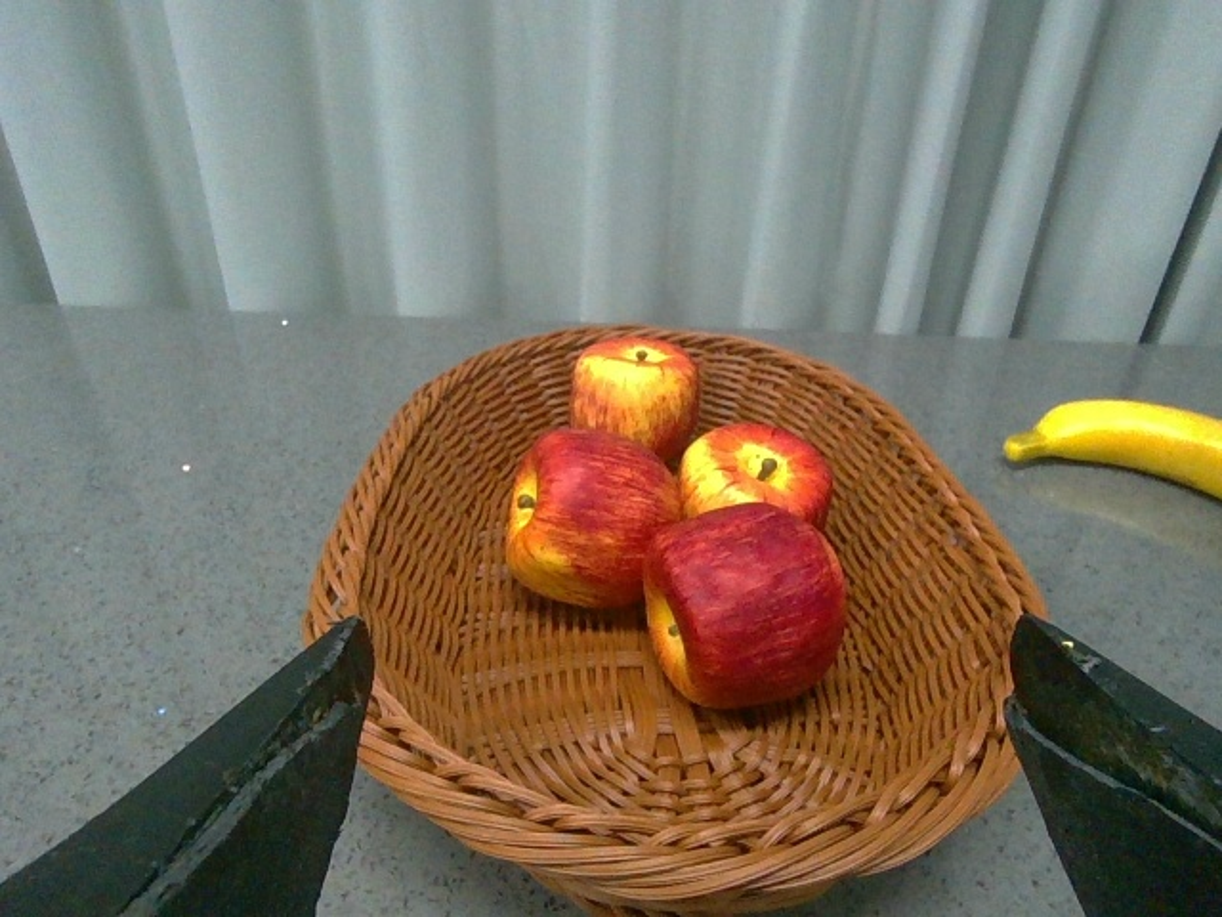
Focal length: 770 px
Measured across, one of the apples comes to 69 millimeters.
